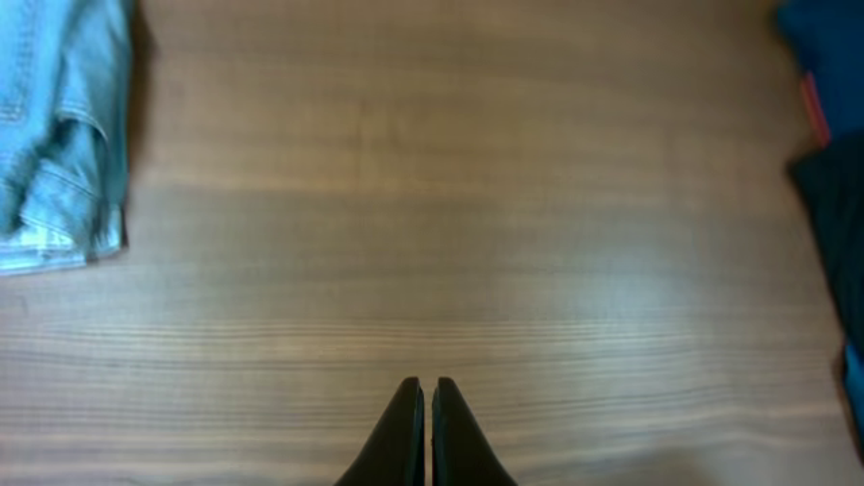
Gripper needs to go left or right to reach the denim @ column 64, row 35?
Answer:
I'm going with left.
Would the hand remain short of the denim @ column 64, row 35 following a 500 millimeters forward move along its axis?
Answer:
No
